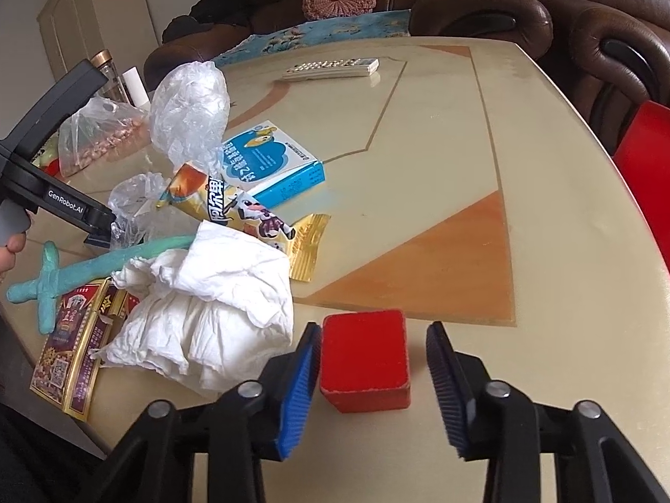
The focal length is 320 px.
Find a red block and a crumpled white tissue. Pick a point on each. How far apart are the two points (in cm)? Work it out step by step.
Red block: pixel (365, 359), depth ≈ 9.7 cm
Crumpled white tissue: pixel (214, 300), depth ≈ 11.5 cm
Offset in the image plane ≈ 6.4 cm
Depth offset = 11.5 - 9.7 = 1.8 cm
Straight-line distance = √(offset in the image plane² + depth offset²) = √(6.4² + 1.8²) = 6.6 cm
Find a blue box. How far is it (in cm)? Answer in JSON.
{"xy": [270, 161], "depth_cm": 20.4}
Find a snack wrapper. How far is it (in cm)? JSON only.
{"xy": [240, 207], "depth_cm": 15.8}
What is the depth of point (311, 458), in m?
0.10
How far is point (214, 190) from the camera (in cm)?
15.9
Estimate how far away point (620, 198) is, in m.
0.18
